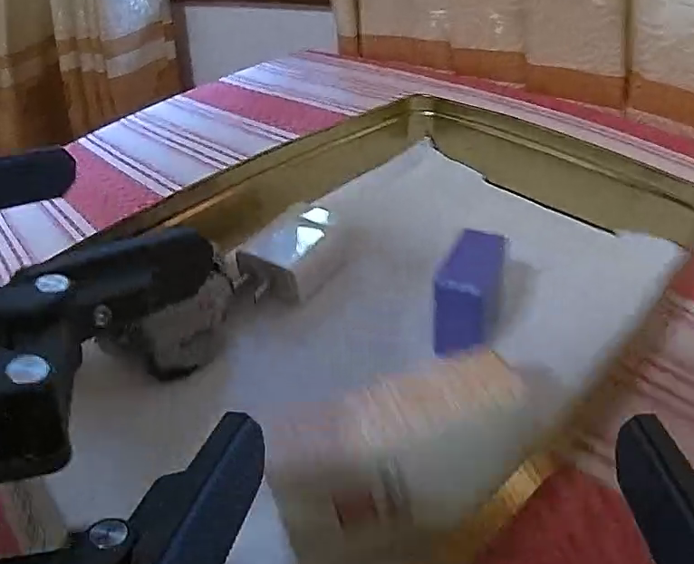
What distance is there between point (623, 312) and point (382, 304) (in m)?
0.11

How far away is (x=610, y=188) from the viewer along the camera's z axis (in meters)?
0.26

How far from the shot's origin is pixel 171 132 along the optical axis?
46.4 cm

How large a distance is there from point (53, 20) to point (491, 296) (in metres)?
1.10

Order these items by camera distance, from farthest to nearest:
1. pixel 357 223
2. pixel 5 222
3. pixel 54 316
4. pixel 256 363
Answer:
pixel 5 222 > pixel 357 223 > pixel 256 363 > pixel 54 316

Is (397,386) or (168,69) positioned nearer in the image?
(397,386)

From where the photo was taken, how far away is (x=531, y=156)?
0.30 metres

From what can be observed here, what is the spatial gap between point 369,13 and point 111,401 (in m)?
0.50

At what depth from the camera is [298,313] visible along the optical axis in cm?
24.9

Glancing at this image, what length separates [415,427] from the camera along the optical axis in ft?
0.47

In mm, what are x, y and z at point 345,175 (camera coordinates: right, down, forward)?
(-1, -62, 323)

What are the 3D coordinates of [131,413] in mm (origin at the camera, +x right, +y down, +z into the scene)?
(-88, 52, 209)

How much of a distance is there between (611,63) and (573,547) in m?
0.40

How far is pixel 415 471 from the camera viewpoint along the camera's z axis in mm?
138

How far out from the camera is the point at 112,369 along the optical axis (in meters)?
0.23

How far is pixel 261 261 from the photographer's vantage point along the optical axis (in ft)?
0.82

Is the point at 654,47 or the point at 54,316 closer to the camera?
the point at 54,316

